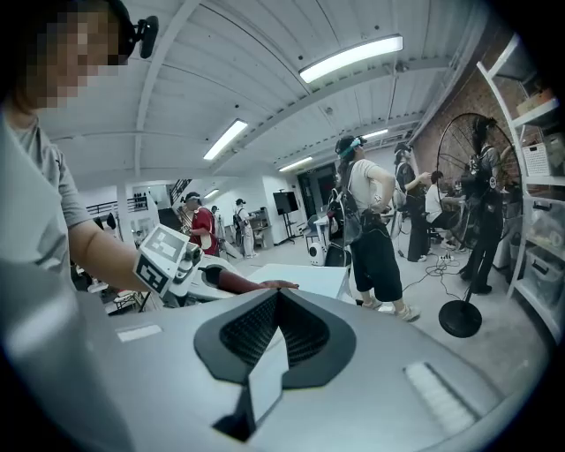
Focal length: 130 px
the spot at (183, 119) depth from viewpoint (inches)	59.9
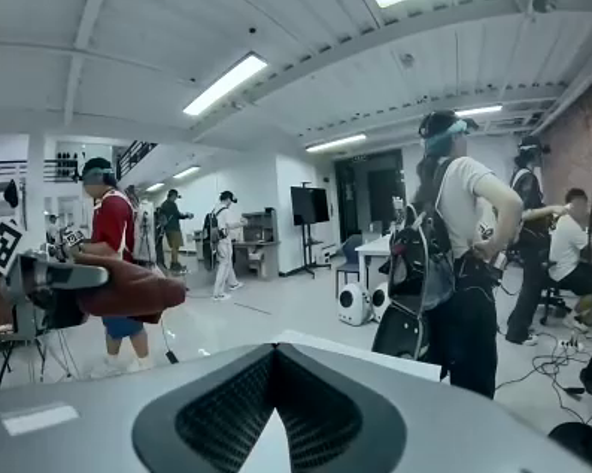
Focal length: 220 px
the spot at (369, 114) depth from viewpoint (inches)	147.3
